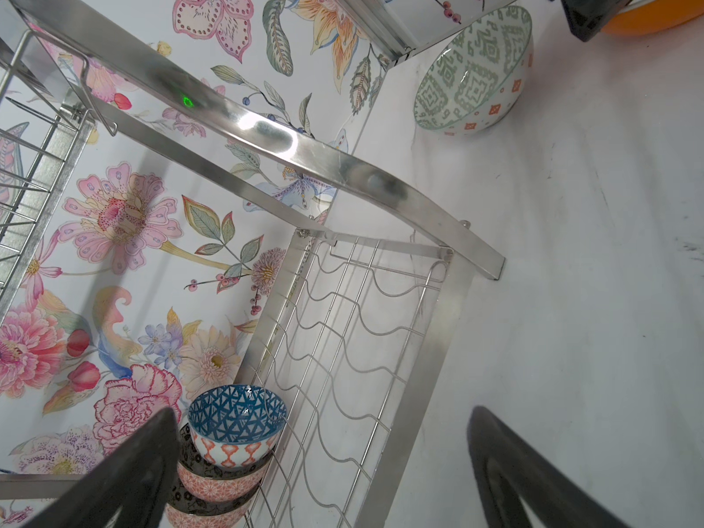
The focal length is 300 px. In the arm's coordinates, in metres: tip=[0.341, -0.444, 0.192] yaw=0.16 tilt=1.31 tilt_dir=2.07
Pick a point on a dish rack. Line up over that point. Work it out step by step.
Dish rack: at (349, 343)
Spot straight below the gripper: (548, 466)
Error right in the picture: about -0.164 m
Error up in the picture: about 0.129 m
Picture right, in the arm's axes = (cos(yaw), sin(yaw)) = (cos(0.16), sin(0.16)) = (0.987, 0.159)
Picture up, in the arm's axes = (-sin(yaw), cos(yaw)) = (-0.159, 0.987)
Move = error right * picture right + error up * picture up = -0.164 * (0.987, 0.159) + 0.129 * (-0.159, 0.987) = (-0.182, 0.101) m
Target = tip + move = (0.341, -0.444) + (-0.182, 0.101) = (0.159, -0.343) m
Length of the move = sqrt((-0.182)^2 + 0.101^2) = 0.208 m
Lined up before moving (within 0.02 m)? 0.208 >= 0.02, so no
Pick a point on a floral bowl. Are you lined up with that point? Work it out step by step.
Floral bowl: at (214, 485)
Spot straight below the gripper: (548, 466)
Error right in the picture: about -0.276 m
Error up in the picture: about 0.000 m
Picture right, in the arm's axes = (cos(yaw), sin(yaw)) = (cos(0.16), sin(0.16)) = (0.987, 0.159)
Picture up, in the arm's axes = (-sin(yaw), cos(yaw)) = (-0.159, 0.987)
Move = error right * picture right + error up * picture up = -0.276 * (0.987, 0.159) + 0.000 * (-0.159, 0.987) = (-0.272, -0.044) m
Target = tip + move = (0.341, -0.444) + (-0.272, -0.044) = (0.069, -0.488) m
Length of the move = sqrt((-0.272)^2 + (-0.044)^2) = 0.276 m
Lined up (within 0.02 m)? 0.276 >= 0.02, so no
